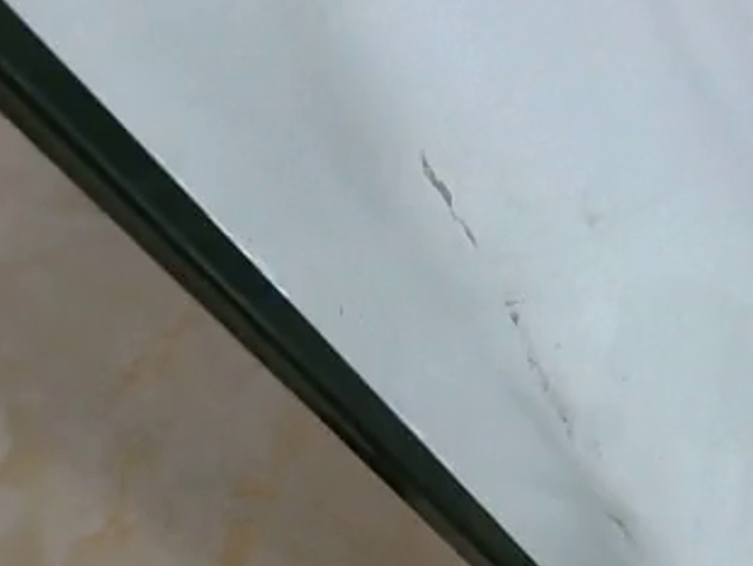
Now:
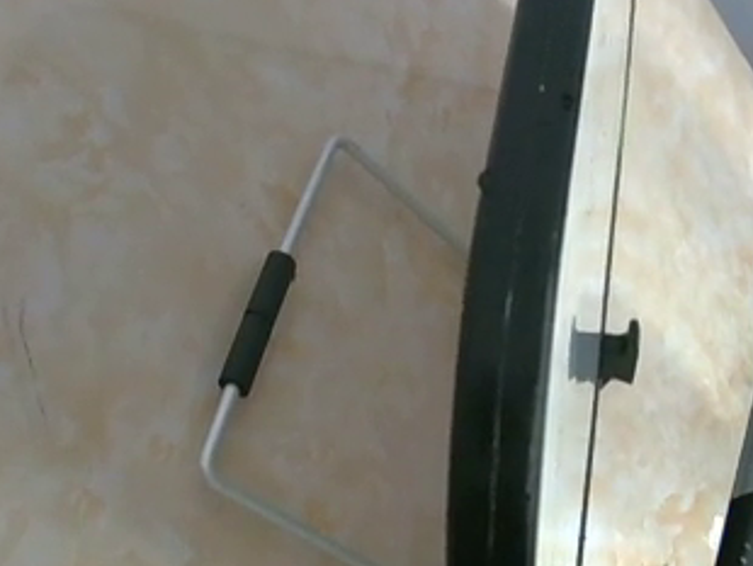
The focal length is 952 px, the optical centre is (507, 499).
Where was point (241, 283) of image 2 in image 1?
hidden
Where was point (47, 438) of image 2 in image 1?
hidden
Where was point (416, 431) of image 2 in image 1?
hidden
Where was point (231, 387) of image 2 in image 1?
hidden
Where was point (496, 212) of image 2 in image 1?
moved
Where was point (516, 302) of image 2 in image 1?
moved
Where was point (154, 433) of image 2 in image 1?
hidden
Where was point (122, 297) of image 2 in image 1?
hidden
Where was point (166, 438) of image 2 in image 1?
hidden
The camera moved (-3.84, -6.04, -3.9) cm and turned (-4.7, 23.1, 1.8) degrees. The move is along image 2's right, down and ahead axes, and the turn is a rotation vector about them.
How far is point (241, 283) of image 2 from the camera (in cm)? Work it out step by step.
Match in image 1: hidden, so can't triangulate
Depth by eye ≈ 31.5 cm
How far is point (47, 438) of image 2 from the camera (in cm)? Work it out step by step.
Match in image 1: hidden, so can't triangulate
Depth by eye ≈ 25.7 cm
